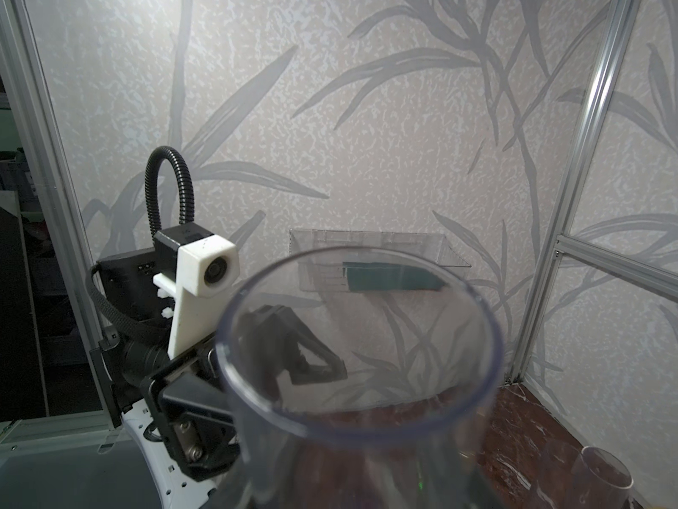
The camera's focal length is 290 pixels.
The point at 414,166 has a depth from the camera of 59.6 centimetres.
Measured from the camera, the point at 16,262 sits behind the point at 97,146 by 96.2 centimetres.
In this image, the depth of the point at 202,165 is roughly 53.2 centimetres.
